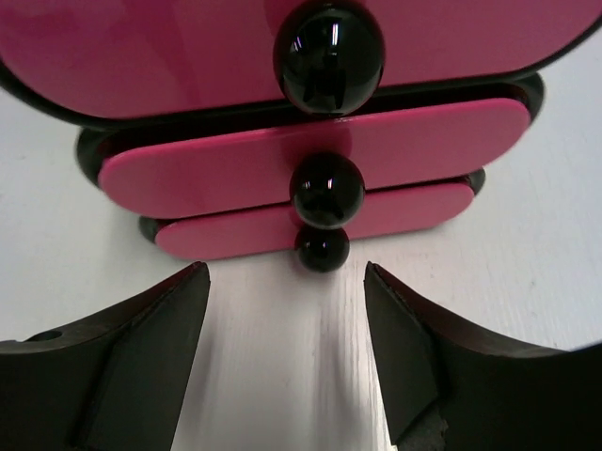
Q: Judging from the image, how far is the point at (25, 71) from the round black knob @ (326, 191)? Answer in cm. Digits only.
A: 9.9
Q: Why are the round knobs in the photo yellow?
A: The knobs aren't yellow; they are shiny black.
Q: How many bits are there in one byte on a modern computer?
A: Eight bits
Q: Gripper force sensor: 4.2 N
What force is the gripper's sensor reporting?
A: 4.2 N
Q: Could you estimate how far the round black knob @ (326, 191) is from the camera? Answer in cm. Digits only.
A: 13.7
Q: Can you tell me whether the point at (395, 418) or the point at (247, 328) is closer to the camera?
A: point at (395, 418)
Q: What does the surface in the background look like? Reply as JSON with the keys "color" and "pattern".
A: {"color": "pale grey-white", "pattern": "plain"}
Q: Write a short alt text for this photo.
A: Two dark gripper fingers in front of three pink panels with round black knobs, above a pale surface.
